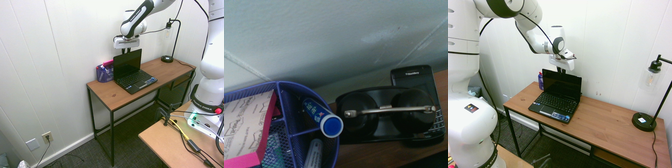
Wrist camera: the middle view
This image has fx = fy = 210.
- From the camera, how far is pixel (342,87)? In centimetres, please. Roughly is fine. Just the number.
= 38
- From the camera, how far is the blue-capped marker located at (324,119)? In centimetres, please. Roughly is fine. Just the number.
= 16
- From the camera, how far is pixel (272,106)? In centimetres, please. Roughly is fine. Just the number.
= 21
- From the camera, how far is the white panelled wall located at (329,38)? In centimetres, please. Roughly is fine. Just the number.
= 16
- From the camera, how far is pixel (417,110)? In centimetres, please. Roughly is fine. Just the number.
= 18
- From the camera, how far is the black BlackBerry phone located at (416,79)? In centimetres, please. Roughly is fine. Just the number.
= 30
